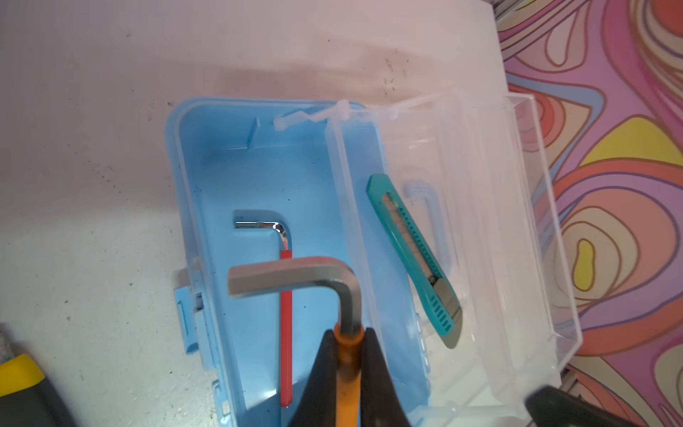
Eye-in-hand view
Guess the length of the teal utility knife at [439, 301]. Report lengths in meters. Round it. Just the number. 0.15
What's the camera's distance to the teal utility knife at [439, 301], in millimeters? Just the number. 203
